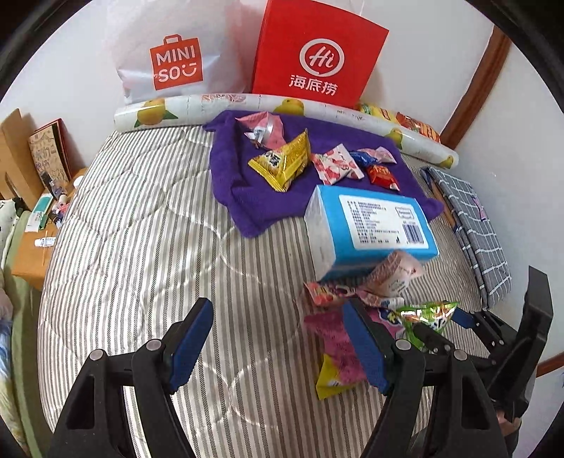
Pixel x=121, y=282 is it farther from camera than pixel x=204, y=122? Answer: Nope.
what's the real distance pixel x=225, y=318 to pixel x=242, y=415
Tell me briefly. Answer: About 9.6 centimeters.
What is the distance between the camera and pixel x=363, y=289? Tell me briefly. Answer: About 21.8 centimeters.
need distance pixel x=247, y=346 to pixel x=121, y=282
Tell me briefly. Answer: About 14.7 centimeters.
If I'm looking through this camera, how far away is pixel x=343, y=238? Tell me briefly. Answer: I'd say 19.3 centimeters.
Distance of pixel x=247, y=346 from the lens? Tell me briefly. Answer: It's about 18.2 centimeters away.
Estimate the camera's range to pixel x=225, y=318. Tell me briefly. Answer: It's roughly 19.1 centimeters from the lens.
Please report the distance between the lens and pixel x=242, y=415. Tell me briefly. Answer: It's roughly 14.7 centimeters from the lens.
